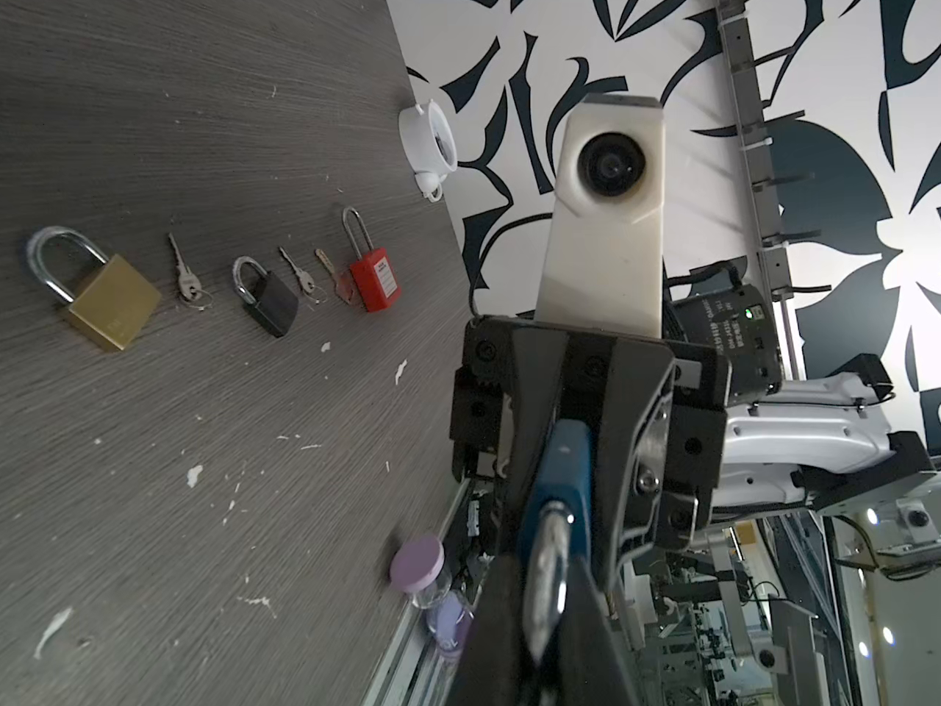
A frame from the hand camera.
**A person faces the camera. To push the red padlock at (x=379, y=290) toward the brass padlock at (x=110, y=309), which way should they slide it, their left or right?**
right

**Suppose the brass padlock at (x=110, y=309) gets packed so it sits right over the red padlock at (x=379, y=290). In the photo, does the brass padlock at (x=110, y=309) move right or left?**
right

